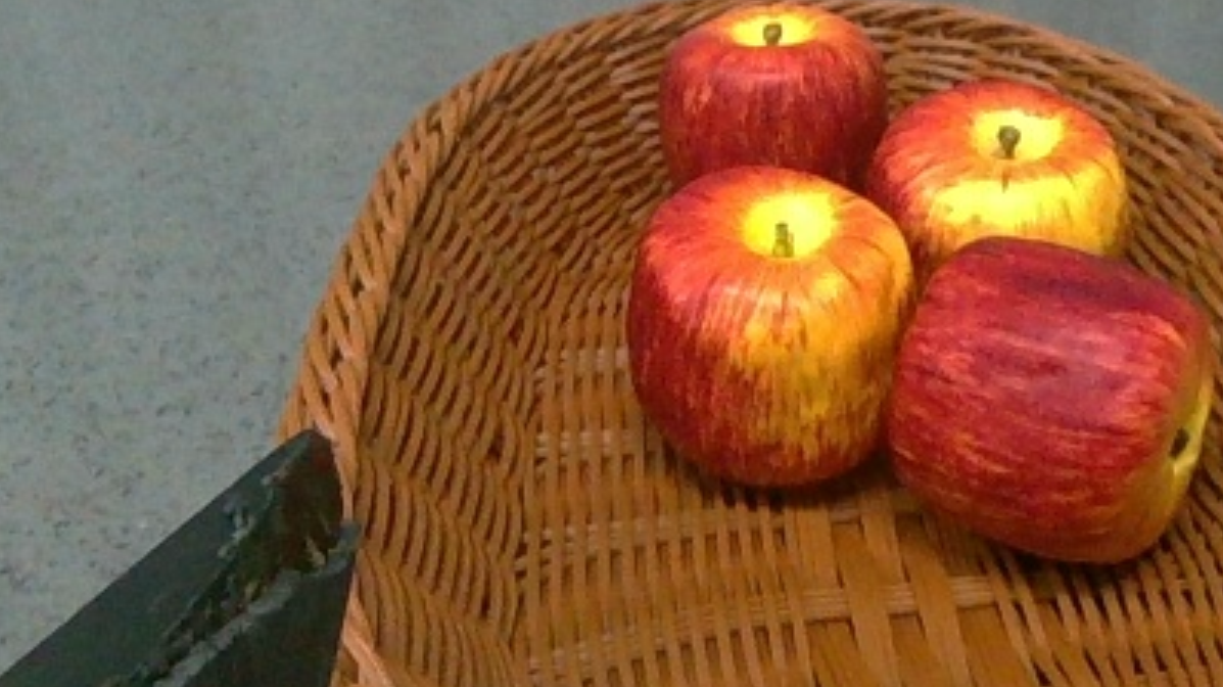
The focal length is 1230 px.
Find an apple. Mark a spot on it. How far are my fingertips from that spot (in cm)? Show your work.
Where the fingertips would meet: at (827, 444), depth ≈ 10.2 cm
Apple: at (1049, 391), depth ≈ 24.2 cm
Ahead = object depth - fingertip depth = 24.2 - 10.2 = 14.0 cm
Right of the fingertips ≈ 5.6 cm
Down from the fingertips ≈ 1.9 cm
Distance = √(ahead² + right² + down²) = √(14.0² + 5.6² + 1.9²) = 15.2 cm
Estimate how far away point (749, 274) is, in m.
0.266
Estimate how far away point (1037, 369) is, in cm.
24.4
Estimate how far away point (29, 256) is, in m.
0.395
